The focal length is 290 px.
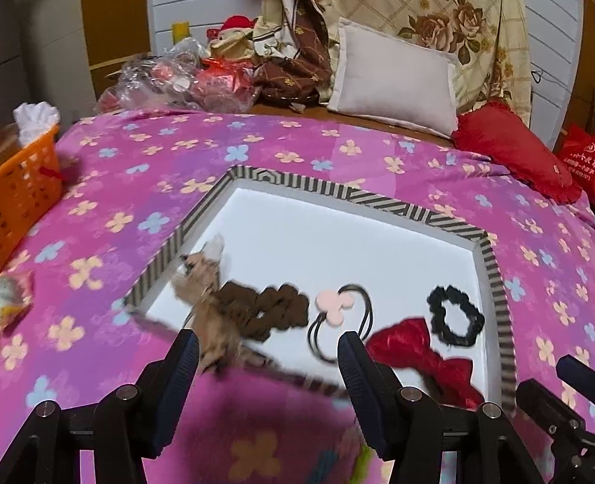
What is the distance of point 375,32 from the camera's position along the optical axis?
0.766m

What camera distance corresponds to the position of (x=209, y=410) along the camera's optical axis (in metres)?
0.179

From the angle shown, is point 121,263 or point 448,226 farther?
point 448,226

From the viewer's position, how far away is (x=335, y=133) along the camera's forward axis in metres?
0.559

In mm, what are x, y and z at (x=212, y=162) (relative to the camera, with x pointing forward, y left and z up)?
(434, 131, 126)

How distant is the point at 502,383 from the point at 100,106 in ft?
3.488

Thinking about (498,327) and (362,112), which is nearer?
(498,327)

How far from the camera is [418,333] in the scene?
0.735 feet

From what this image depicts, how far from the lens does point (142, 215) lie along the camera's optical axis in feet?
1.090

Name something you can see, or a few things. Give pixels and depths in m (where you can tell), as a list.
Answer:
- black scrunchie [456, 315]: 0.259 m
- red bow [421, 355]: 0.205 m
- leopard bow [202, 275]: 0.228 m
- pink flower hair tie [332, 305]
- white pillow [394, 81]: 0.739 m
- brown scrunchie [266, 308]: 0.230 m

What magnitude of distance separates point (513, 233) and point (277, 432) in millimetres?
456

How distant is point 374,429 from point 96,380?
0.735ft

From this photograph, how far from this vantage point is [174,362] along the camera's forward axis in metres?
0.085

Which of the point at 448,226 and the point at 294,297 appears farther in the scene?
the point at 448,226

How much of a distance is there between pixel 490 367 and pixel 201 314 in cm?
25.7

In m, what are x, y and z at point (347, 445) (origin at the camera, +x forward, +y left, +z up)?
(0.168, -0.040, -0.142)

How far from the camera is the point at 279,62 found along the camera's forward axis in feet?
2.371

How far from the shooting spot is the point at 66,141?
457 millimetres
